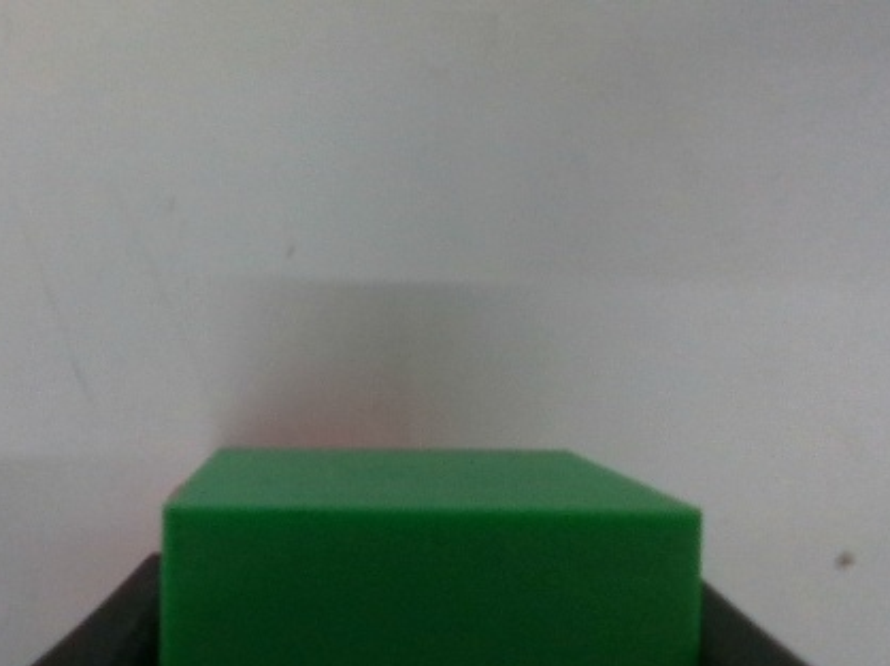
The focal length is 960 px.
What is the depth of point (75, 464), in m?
0.221
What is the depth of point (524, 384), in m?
0.225
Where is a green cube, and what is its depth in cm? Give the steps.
Location: (431, 598)
Edge pixels: (162, 607), (697, 607)
Size in the image = 697 − 162 = 535 px
Actual size ≈ 5.5 cm
Depth = focal length × actual size / size in the image = 960 × 5.5 / 535 = 9.9 cm
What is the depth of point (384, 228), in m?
0.223
